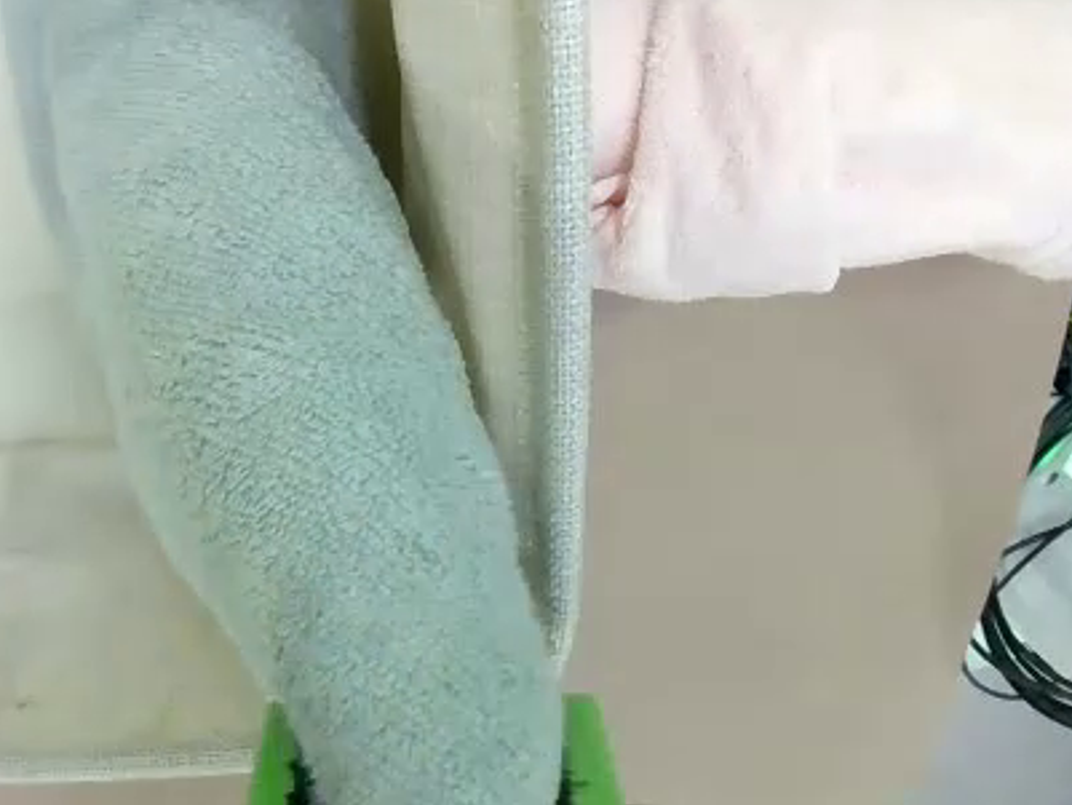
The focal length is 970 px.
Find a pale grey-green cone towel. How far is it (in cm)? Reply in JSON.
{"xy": [308, 455], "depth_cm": 12.8}
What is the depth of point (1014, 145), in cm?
20.8
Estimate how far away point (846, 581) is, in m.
0.39
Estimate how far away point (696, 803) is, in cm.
45.9
